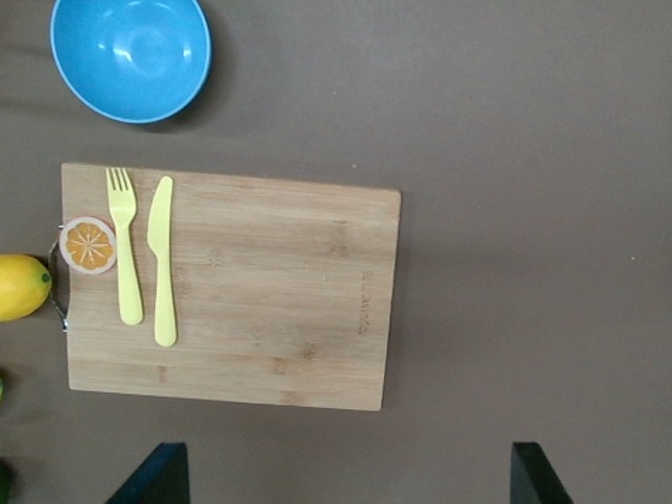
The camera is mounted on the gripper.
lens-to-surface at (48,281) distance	56.4 cm.
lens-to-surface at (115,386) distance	59.9 cm.
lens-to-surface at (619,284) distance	55.9 cm.
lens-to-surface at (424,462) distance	61.4 cm.
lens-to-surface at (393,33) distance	52.1 cm.
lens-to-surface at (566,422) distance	59.5 cm.
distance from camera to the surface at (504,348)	58.1 cm.
